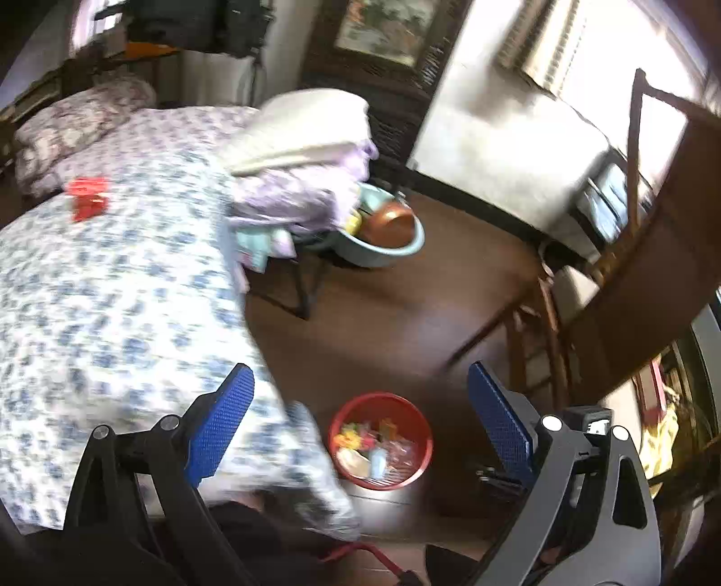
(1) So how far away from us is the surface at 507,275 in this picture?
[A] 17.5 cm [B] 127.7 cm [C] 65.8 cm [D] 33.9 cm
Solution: [B] 127.7 cm
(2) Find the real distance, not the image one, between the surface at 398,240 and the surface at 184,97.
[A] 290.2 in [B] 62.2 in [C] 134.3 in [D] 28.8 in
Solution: [B] 62.2 in
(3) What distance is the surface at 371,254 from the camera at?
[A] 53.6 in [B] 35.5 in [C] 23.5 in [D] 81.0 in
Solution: [B] 35.5 in
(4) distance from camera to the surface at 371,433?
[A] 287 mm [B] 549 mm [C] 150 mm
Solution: [B] 549 mm
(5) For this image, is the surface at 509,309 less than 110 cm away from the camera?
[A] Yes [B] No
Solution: [A] Yes
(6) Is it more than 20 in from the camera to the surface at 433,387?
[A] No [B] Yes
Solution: [B] Yes
